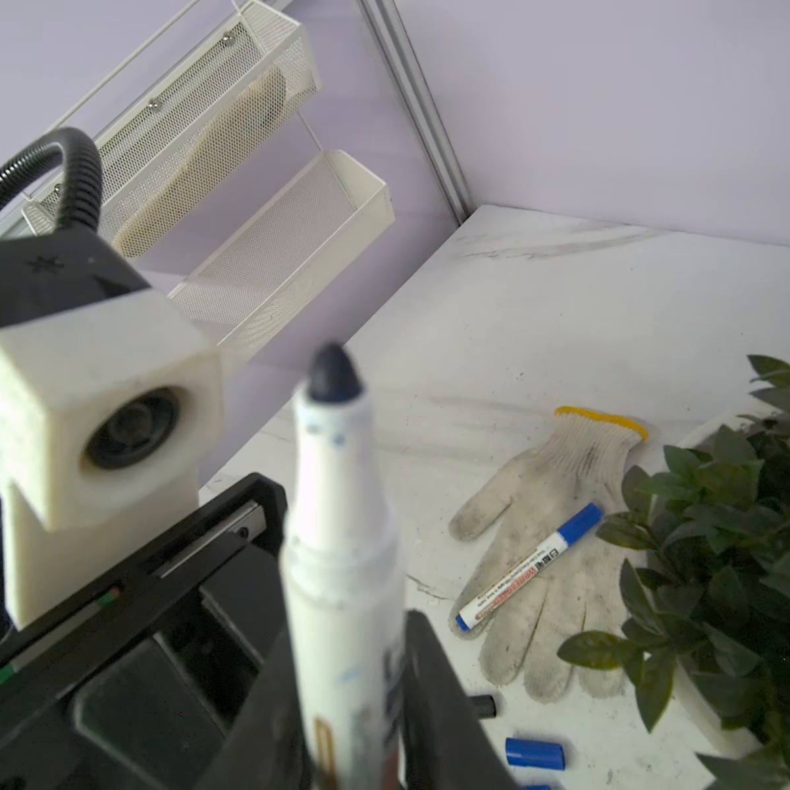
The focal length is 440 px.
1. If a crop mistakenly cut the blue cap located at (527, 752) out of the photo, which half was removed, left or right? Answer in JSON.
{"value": "right"}
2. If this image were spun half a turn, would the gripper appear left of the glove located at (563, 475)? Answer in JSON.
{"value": "no"}
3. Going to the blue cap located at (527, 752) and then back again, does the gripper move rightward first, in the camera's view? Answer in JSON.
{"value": "yes"}
